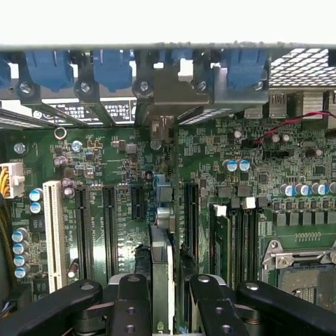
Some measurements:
> How far off is the processor socket near column 307, row 270 from the green motherboard near column 100, row 168?
I get 7.2 inches.
> The processor socket near column 307, row 270 is how far from the camera?
It's about 9.0 inches away.
> Give me the range from the camera to the gpu near column 161, row 270.
It's roughly 5.2 inches from the lens.
> Let me know the depth of point column 95, row 70.
It's roughly 3.2 inches from the lens.
> Roughly how much farther back than point column 261, row 60 is point column 329, row 98?
The gap is 4.1 inches.
